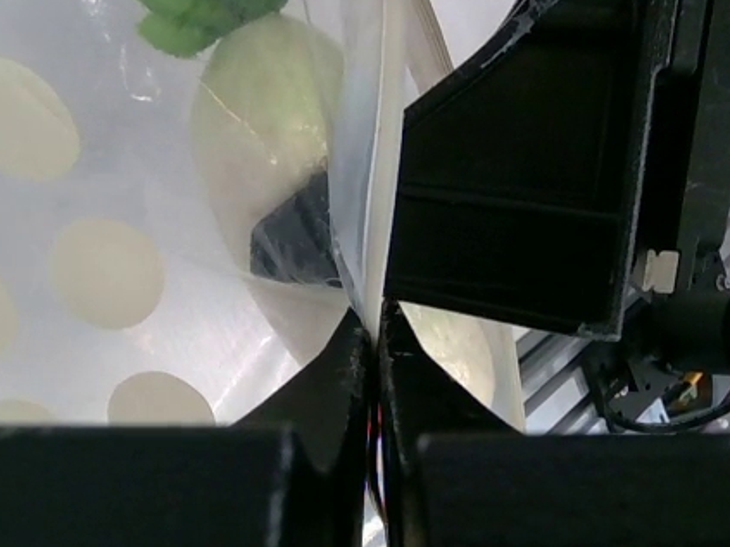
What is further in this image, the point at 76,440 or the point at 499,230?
the point at 499,230

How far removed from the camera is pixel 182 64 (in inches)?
12.67

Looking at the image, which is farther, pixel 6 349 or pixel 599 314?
pixel 6 349

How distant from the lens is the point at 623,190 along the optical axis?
130 mm

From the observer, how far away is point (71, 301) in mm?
294

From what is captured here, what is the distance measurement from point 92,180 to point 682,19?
0.254 metres

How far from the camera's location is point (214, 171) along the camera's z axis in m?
0.331

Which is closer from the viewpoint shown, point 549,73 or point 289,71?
point 549,73

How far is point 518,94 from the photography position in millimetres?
135

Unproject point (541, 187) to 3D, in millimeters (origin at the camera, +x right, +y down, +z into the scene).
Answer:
(36, -18, 138)

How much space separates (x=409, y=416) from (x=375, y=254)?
0.203 feet

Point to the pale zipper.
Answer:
[378,73]

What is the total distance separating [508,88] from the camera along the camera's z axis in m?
0.136

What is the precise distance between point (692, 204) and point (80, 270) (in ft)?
0.826

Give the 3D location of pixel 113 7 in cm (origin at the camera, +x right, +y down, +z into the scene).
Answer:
(-11.6, -12.3, 30.5)

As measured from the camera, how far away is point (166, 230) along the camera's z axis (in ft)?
1.042

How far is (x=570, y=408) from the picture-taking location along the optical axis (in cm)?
47.4

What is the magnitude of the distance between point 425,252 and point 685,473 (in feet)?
0.373
